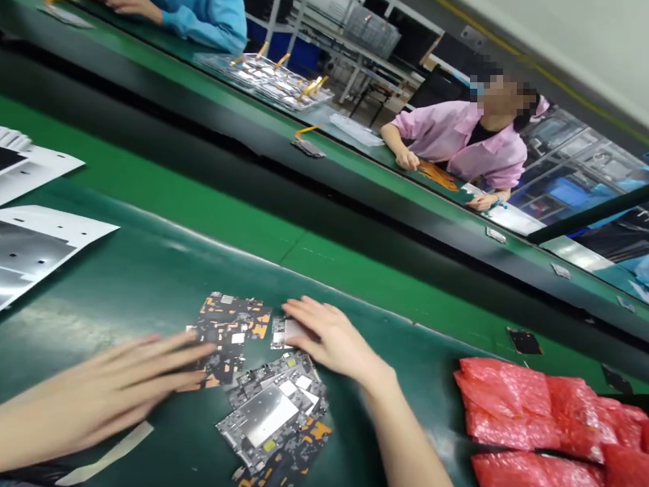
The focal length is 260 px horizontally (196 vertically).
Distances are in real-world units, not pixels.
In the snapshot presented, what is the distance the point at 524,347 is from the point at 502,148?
0.925 meters

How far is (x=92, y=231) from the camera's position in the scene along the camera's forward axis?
1.218 ft

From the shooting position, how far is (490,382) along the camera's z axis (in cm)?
39.1

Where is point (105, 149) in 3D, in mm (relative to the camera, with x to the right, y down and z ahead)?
(-383, -219, 490)

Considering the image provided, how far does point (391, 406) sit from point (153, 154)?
0.654m

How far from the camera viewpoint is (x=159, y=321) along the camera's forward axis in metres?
0.343

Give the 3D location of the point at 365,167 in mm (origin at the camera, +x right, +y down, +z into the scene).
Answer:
(132, -315, 806)

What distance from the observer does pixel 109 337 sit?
31.4cm

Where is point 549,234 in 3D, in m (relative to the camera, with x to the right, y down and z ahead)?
(0.877, -0.049, 0.929)

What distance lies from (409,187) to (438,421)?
0.774m

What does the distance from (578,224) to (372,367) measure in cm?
111.3

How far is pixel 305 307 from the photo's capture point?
36.3cm

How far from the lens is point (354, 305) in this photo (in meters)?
0.446

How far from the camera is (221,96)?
77.2 centimetres

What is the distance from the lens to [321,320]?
333 mm

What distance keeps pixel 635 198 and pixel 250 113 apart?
128.2 centimetres

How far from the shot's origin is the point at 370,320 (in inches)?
17.36
